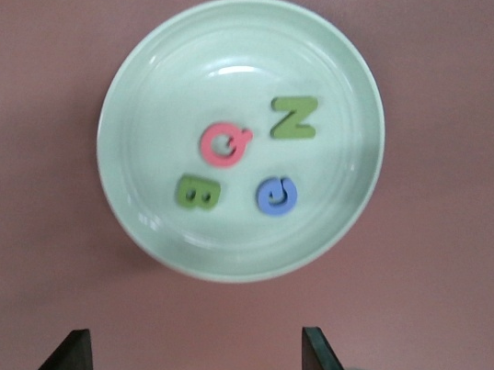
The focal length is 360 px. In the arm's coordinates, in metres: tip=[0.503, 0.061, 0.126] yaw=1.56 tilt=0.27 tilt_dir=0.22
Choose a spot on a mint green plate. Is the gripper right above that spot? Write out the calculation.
Mint green plate: at (154, 102)
Going straight down, the gripper lands at: (194, 221)
Gap right in the picture ≈ -0.025 m
Gap up in the picture ≈ 0.091 m
Picture right, in the arm's axes = (cos(yaw), sin(yaw)) = (cos(1.56), sin(1.56)) = (0.011, 1.000)
Picture up, in the arm's axes = (-sin(yaw), cos(yaw)) = (-1.000, 0.011)
Move = gap right * picture right + gap up * picture up = -0.025 * (0.011, 1.000) + 0.091 * (-1.000, 0.011) = (-0.091, -0.024) m
Goal = tip + move = (0.503, 0.061) + (-0.091, -0.024) = (0.412, 0.037) m
Distance to move = sqrt((-0.091)^2 + (-0.024)^2) = 0.094 m
Lined up (within 0.02 m)? 0.094 >= 0.02, so no
